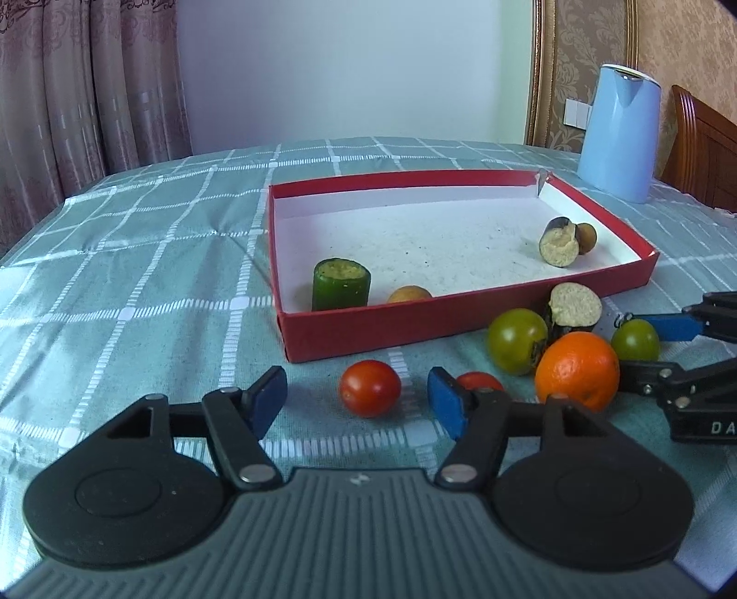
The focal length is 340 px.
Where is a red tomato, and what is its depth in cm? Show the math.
Position in the image: (369, 387)
Opposite edges: (345, 404), (394, 371)
Apparent span = sqrt((394 - 345)^2 + (404 - 371)^2) = 59 px
True span: about 2.6 cm
Distance from the camera = focal length * true span / apparent span = 340 * 2.6 / 59 = 15.0 cm
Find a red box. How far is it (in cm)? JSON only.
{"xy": [461, 233], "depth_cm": 28.8}
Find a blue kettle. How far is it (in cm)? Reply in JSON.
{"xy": [620, 142], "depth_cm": 40.3}
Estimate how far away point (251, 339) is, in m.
0.188
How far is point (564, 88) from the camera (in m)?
0.786
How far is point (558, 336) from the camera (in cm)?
17.1
